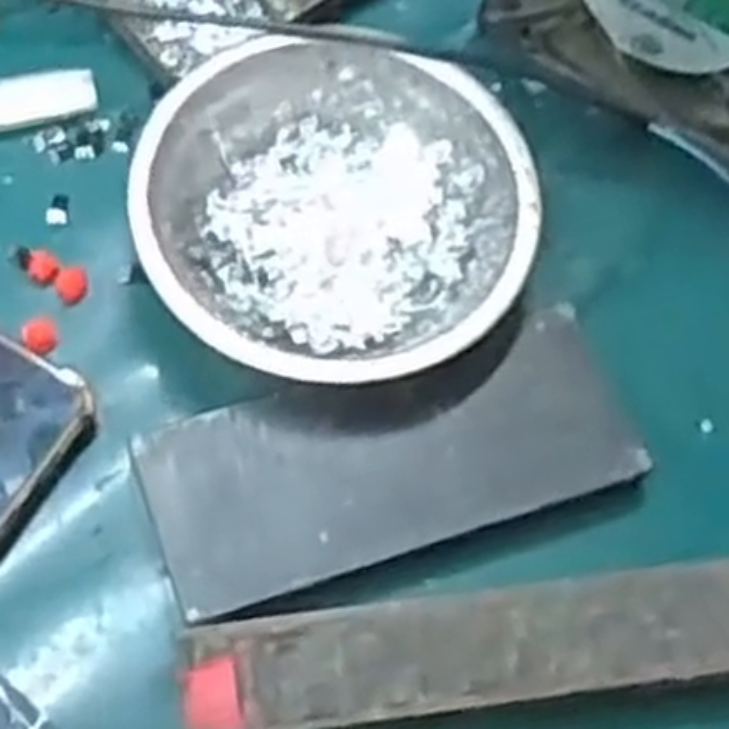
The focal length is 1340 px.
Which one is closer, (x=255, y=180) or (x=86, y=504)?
(x=86, y=504)

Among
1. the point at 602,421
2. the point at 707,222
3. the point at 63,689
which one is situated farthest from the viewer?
the point at 707,222

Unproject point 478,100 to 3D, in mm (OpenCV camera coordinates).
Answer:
(38, -88, 451)

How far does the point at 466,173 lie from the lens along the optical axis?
461 mm

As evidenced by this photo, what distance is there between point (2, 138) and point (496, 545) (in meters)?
0.22

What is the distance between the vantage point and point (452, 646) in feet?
1.31

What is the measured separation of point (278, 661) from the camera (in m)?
0.39

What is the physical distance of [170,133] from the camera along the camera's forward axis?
442mm

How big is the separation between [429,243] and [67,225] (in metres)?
0.12

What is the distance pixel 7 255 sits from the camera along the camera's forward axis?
1.472 ft

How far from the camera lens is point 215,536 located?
40.6 centimetres

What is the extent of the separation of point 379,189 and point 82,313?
0.364 ft

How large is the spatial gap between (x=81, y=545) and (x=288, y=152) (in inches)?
6.12

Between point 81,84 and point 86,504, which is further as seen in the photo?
point 81,84

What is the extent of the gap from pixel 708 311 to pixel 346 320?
12.3 centimetres

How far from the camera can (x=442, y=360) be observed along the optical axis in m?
0.43

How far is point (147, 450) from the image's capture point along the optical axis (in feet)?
1.36

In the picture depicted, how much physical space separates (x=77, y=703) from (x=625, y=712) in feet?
0.52

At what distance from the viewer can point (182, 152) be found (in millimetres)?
448

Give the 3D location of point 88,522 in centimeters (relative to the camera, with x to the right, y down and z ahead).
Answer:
(-8.6, 4.9, 41.9)

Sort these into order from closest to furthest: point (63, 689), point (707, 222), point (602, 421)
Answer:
1. point (63, 689)
2. point (602, 421)
3. point (707, 222)

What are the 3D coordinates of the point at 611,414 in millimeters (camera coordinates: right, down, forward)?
(76, 14, 439)

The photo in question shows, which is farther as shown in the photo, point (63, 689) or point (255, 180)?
point (255, 180)
